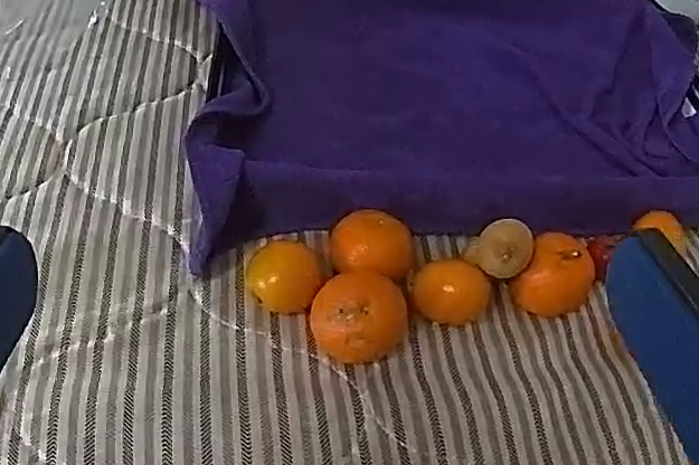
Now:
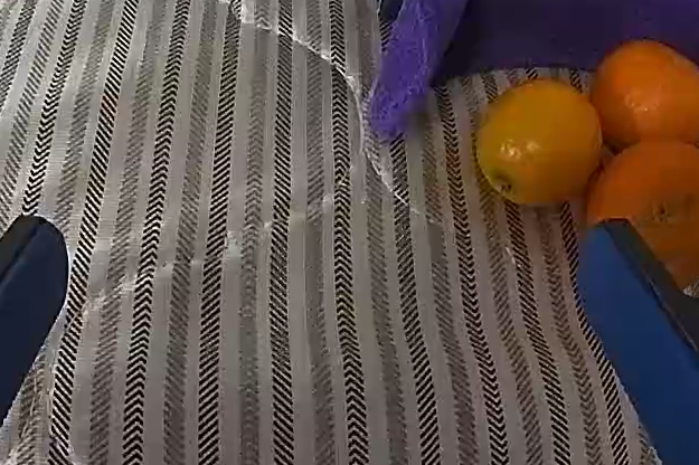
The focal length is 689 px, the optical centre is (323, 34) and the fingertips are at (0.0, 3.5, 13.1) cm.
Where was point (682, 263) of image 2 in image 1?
[364, 346]
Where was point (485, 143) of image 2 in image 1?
[247, 277]
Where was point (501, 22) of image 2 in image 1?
[274, 206]
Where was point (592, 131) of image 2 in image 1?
[314, 268]
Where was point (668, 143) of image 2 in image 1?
[359, 273]
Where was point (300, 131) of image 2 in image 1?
[152, 273]
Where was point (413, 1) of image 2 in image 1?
[200, 201]
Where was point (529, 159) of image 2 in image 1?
[271, 286]
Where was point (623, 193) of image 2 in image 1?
[324, 303]
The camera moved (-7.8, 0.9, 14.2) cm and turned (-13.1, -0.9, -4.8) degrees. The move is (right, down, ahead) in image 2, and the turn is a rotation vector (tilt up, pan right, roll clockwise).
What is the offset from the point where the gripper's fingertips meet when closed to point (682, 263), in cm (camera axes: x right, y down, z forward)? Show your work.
Match in image 1: (364, 346)
Lens distortion: too large to triangulate
Depth ≈ 14.8 cm
Right of the camera ≈ 9.0 cm
Down from the camera ≈ 5.7 cm
From the fingertips = (right, down, depth) - fingertips = (9.0, 5.7, 14.8) - (0.0, 3.5, 13.1) = (9.0, 2.2, 1.7) cm
Would closing now pinch that exact spot? no
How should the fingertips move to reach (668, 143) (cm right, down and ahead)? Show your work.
Match in image 1: (359, 273)
Lens distortion: too large to triangulate
Depth ≈ 16.5 cm
Right of the camera ≈ 9.2 cm
Down from the camera ≈ 2.9 cm
From the fingertips = (right, down, depth) - fingertips = (9.2, 2.9, 16.5) - (0.0, 3.5, 13.1) = (9.2, -0.6, 3.4) cm
Would closing now pinch that exact spot? no
